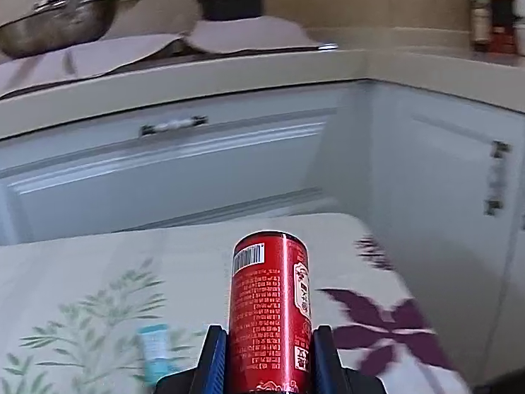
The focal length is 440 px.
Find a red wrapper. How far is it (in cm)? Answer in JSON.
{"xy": [270, 326], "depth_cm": 10.8}
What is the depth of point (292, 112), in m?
0.817
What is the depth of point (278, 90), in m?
0.784
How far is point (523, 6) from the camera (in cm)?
80.1
